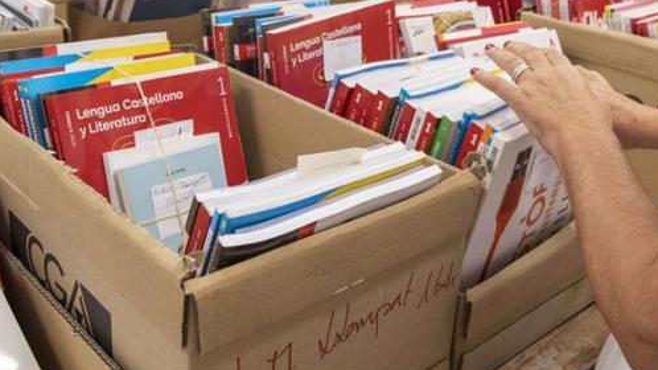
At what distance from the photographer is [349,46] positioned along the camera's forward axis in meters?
1.33

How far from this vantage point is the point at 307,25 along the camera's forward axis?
1.26 meters

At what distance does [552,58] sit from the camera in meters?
0.93

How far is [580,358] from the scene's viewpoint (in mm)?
1080

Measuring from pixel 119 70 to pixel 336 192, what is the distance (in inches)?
17.8

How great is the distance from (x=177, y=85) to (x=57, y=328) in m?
0.38

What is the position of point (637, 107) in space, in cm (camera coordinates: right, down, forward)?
(38, -10, 94)

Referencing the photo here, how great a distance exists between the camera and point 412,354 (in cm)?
92

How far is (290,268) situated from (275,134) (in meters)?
0.48

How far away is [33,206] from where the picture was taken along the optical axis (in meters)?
0.91

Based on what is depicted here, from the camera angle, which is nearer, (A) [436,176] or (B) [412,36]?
(A) [436,176]

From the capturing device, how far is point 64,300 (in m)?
0.92

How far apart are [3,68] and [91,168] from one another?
0.20 meters

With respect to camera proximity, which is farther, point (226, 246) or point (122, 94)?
point (122, 94)

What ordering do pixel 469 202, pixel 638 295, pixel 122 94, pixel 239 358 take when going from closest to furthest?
pixel 638 295, pixel 239 358, pixel 469 202, pixel 122 94

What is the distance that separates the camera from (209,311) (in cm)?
66

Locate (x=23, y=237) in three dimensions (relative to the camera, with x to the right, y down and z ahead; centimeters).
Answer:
(-39, 6, 98)

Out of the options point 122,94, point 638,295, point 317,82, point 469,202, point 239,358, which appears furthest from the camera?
point 317,82

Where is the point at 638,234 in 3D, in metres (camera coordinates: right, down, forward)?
(0.25, 0.04, 0.63)

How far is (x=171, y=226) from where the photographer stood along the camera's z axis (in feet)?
3.39

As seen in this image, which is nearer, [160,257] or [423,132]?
[160,257]

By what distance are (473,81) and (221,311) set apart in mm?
602

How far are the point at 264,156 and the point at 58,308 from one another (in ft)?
1.37
